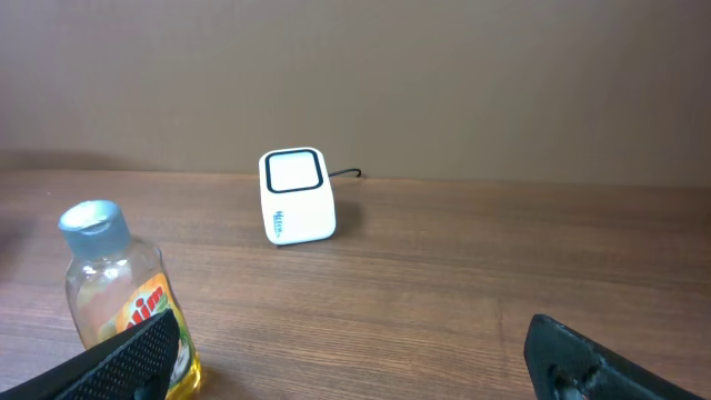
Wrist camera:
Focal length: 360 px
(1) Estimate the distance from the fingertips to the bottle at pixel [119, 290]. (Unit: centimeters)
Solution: 18.3 centimeters
